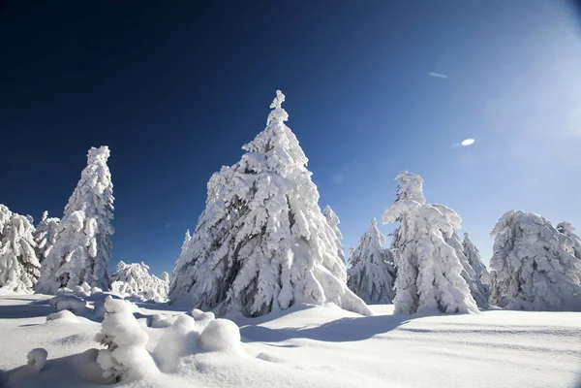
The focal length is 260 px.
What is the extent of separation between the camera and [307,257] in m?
11.9

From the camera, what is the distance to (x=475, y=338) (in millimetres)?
5207

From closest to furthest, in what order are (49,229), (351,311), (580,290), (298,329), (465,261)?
(298,329) < (351,311) < (580,290) < (465,261) < (49,229)

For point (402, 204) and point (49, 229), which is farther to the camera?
point (49, 229)

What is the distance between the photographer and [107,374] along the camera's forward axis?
262 cm

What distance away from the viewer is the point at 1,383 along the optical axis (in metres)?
2.63

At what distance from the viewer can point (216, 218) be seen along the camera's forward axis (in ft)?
45.4

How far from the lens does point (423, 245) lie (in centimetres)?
1139

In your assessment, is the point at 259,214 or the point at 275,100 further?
the point at 275,100

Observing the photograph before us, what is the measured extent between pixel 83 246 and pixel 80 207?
12.4 ft

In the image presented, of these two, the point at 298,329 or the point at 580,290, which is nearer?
the point at 298,329

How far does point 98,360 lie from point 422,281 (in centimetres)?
1135

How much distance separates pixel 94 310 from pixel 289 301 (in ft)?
21.5

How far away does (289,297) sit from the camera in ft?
35.4

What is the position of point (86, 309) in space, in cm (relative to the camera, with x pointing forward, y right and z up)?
(720, -567, -322)

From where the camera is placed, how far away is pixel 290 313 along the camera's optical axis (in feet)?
31.9

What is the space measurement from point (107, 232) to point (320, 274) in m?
23.0

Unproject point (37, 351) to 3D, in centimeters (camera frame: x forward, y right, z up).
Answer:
(273, -267, -166)

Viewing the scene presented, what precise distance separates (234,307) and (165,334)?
9.07m

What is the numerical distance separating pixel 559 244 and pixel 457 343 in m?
16.5

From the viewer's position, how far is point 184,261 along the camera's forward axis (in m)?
20.6

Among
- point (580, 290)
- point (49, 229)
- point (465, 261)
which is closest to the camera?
point (580, 290)

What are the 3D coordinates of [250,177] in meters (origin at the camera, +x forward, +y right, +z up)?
(13.16, -2.04, 0.81)
